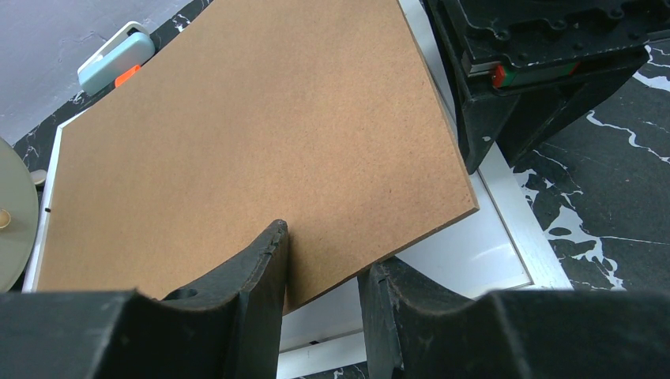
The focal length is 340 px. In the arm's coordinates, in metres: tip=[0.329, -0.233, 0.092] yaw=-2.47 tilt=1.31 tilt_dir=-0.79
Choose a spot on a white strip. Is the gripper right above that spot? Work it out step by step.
White strip: at (338, 353)
Going straight down, the gripper lands at: (323, 233)
Error right in the image ≈ -0.021 m, ignoring height (the point only appears right of the landing spot because of the viewpoint)
Error up in the image ≈ -0.049 m
Image right, in the arm's axes = (cos(yaw), sin(yaw)) = (cos(-2.47), sin(-2.47)) = (-0.783, -0.622)
Image up, in the arm's axes = (-sin(yaw), cos(yaw)) = (0.622, -0.783)
Move = error right · image right + error up · image up = -0.021 · (-0.783, -0.622) + (-0.049) · (0.622, -0.783) = (-0.014, 0.051) m
Target = tip + move = (0.329, -0.233) + (-0.014, 0.051) = (0.315, -0.182) m
Distance to move = √((-0.014)² + 0.051²) = 0.053 m
Lined up (within 0.02 m)? 0.053 ≥ 0.02, so no
